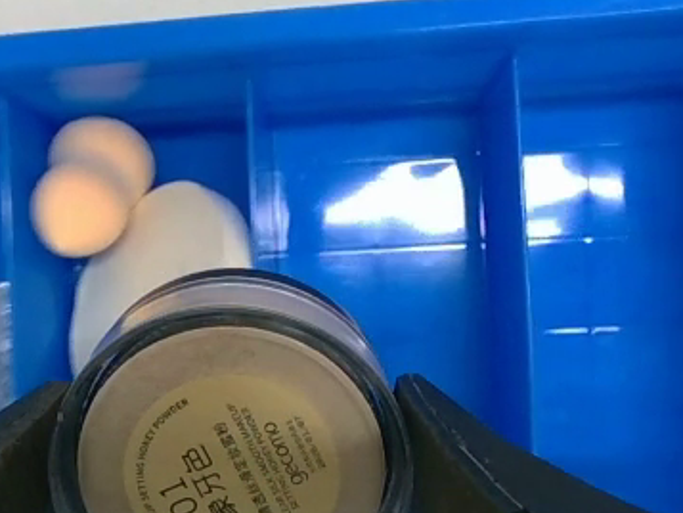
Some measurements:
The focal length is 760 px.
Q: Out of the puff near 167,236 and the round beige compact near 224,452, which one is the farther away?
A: The puff.
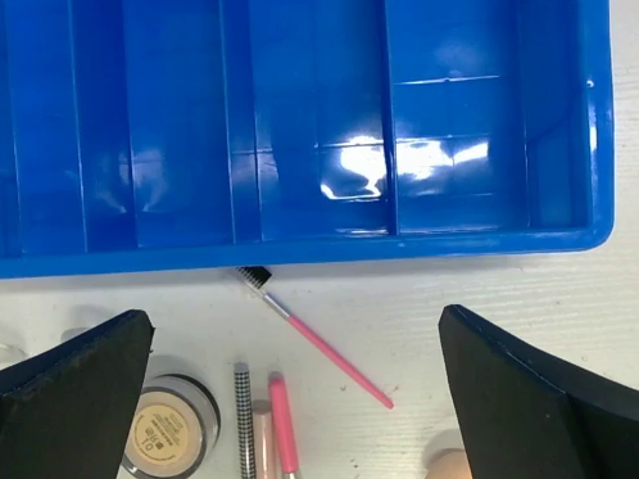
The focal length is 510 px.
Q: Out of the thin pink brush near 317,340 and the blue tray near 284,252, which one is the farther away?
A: The thin pink brush.
